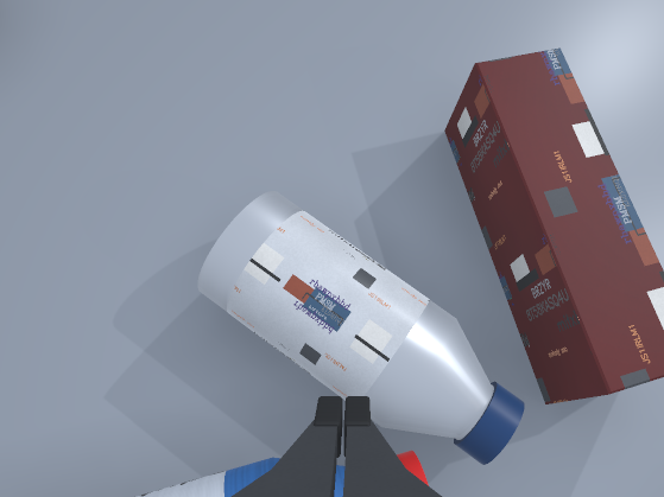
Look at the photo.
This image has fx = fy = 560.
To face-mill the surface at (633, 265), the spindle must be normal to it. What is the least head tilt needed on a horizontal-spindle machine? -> 90 degrees.
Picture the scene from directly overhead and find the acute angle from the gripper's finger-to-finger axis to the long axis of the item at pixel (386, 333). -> 35 degrees.
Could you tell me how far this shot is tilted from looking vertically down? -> 19 degrees.
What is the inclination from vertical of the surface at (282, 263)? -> 84 degrees.
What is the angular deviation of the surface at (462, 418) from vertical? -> 51 degrees.
